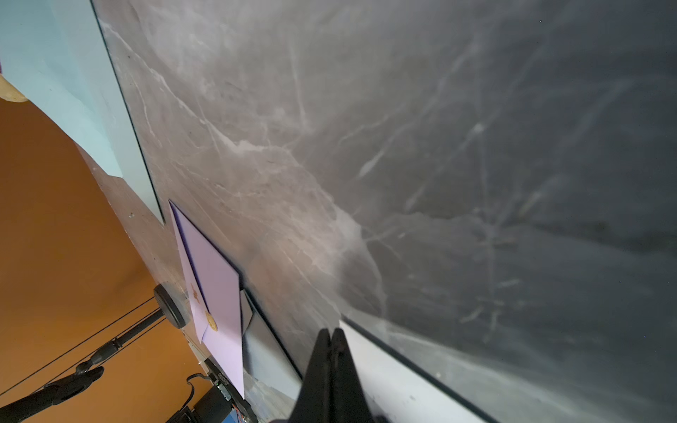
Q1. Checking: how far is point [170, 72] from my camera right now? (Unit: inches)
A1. Approx. 5.0 inches

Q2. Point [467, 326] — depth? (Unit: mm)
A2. Approx. 72 millimeters

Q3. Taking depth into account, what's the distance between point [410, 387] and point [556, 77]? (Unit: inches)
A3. Approx. 4.4 inches

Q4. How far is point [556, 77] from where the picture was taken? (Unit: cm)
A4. Approx. 4.1 centimeters

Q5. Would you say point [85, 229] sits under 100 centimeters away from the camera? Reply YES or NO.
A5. YES

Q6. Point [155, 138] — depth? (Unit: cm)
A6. Approx. 18.1 centimeters

